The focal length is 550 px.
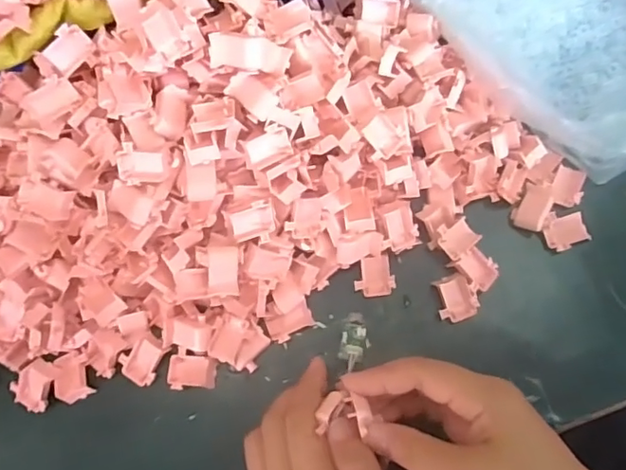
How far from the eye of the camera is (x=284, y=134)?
0.362 metres

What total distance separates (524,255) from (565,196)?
0.175ft

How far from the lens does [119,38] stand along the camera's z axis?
35.1 cm

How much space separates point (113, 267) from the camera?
15.05 inches

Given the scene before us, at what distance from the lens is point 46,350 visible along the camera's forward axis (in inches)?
14.84

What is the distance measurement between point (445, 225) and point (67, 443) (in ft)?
1.311

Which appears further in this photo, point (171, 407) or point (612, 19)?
point (171, 407)

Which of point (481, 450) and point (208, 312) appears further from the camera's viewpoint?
point (208, 312)

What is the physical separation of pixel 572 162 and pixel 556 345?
0.449 feet

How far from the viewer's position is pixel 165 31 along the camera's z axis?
334mm

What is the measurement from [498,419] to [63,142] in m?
0.318

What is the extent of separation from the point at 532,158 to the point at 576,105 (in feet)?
0.195

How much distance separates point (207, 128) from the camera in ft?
1.145

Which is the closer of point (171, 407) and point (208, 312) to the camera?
point (208, 312)

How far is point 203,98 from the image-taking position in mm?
365

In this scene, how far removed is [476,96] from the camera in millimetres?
414

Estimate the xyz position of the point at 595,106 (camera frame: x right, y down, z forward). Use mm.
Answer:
(217, -99, 420)

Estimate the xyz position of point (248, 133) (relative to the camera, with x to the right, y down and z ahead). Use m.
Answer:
(-0.044, -0.069, 0.368)

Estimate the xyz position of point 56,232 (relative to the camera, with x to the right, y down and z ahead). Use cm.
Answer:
(-17.5, -0.2, 37.2)

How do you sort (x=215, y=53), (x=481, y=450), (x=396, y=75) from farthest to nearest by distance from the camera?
(x=396, y=75) → (x=215, y=53) → (x=481, y=450)

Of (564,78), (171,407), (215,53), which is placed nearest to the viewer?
(215,53)

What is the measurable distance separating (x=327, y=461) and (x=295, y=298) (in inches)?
4.69

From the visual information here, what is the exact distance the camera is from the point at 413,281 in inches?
16.02
